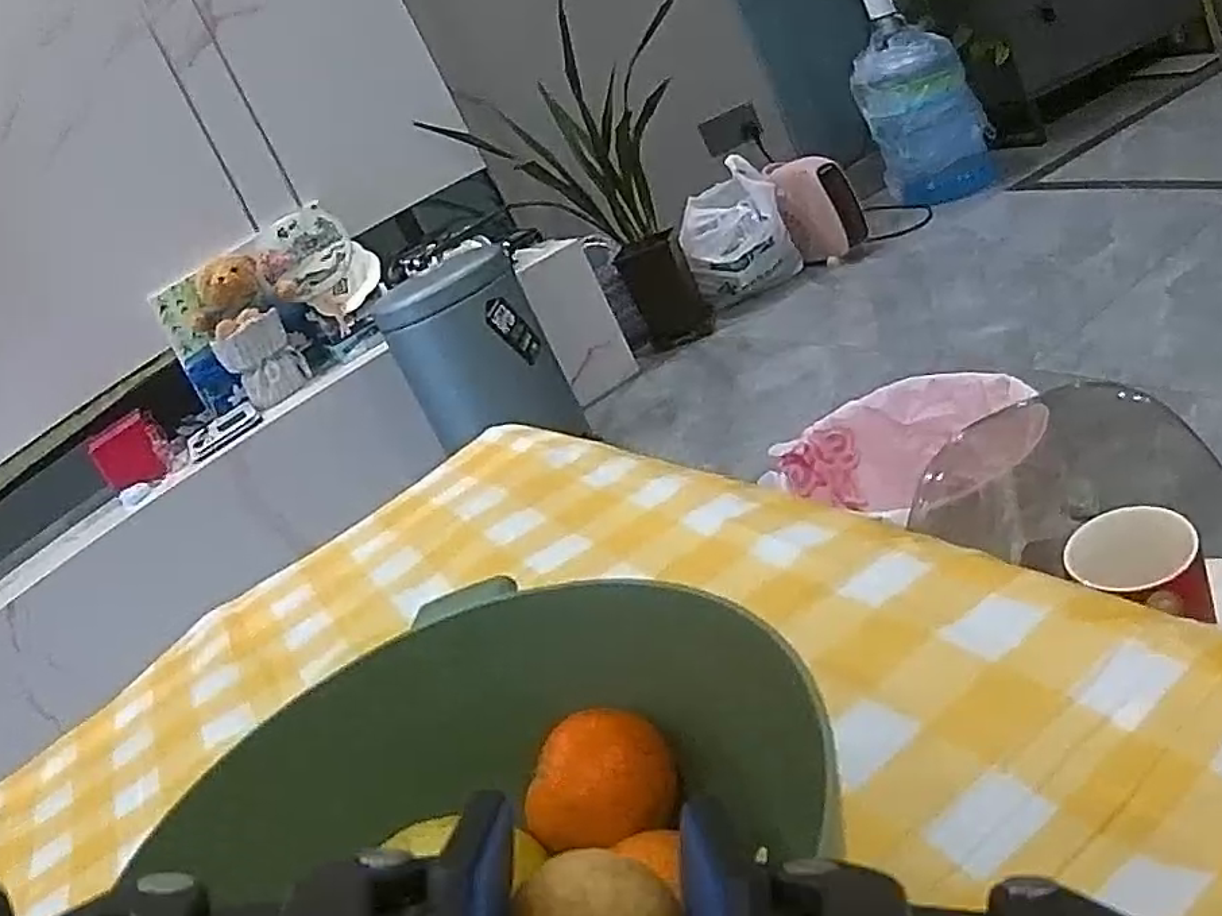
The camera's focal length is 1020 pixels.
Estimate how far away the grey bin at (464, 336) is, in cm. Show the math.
Real size ≈ 23.4 cm
Opposite edges: (415, 393), (543, 333)
Apparent size = √((543 - 415)² + (393 - 333)²) = 141 px
Distance from the camera = focal length × real size / apparent size = 1020 × 23.4 / 141 = 169.3 cm
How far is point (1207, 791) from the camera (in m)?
0.22
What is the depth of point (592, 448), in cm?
59.3
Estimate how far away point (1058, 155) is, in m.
2.13
